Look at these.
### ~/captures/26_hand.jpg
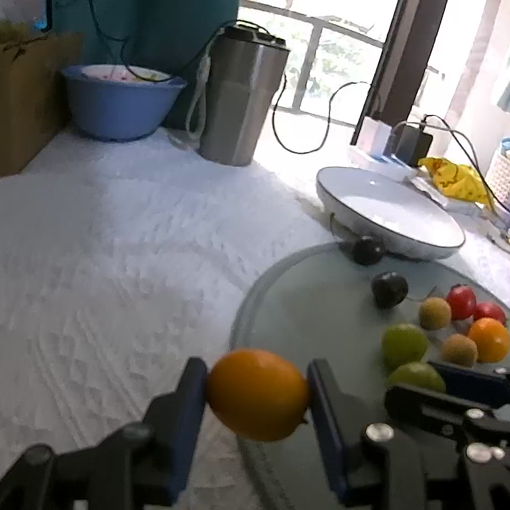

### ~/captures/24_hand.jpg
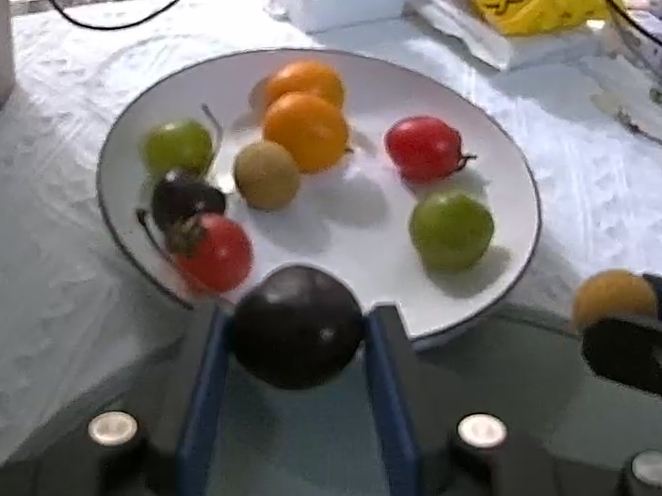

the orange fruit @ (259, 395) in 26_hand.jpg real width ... 4 cm
